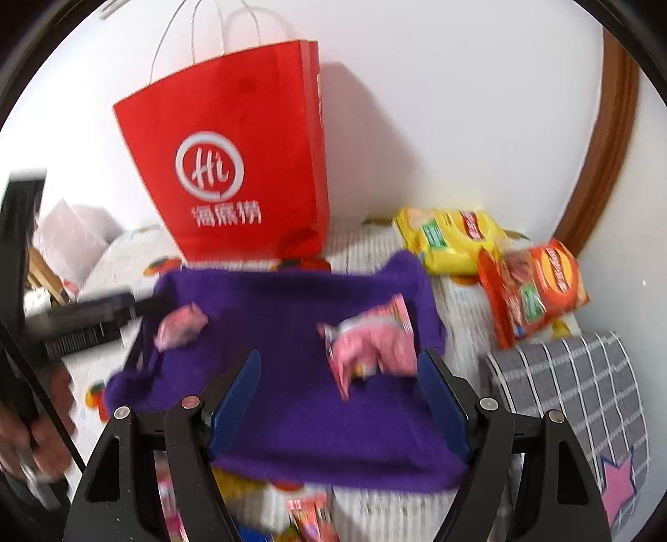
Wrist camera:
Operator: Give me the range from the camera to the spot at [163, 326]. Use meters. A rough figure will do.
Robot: around 0.24m
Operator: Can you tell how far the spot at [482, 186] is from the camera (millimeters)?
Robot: around 350mm
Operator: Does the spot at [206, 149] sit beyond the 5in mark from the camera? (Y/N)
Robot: Y
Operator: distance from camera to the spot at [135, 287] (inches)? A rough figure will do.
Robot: around 13in
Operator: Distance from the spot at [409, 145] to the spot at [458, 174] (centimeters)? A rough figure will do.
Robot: around 9cm
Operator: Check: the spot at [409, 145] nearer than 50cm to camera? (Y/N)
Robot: Y
